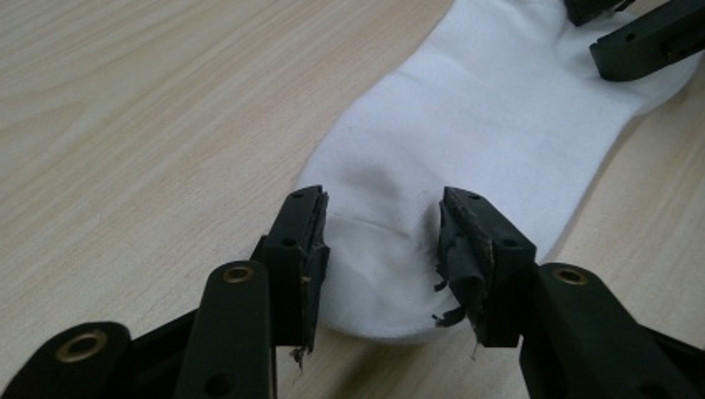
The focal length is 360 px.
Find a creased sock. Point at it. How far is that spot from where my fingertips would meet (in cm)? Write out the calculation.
Where the fingertips would meet: at (383, 223), depth ≈ 11.4 cm
Creased sock: at (489, 107), depth ≈ 13.7 cm
Forward = object depth − fingertip depth = 13.7 − 11.4 = 2.3 cm
Right of the fingertips ≈ 4.2 cm
Down from the fingertips ≈ -4.3 cm
Total distance = √(forward² + right² + down²) = √(2.3² + 4.2² + (-4.3)²) = 6.4 cm
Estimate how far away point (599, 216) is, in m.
0.125
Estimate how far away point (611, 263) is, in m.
0.117
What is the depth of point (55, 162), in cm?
13.2
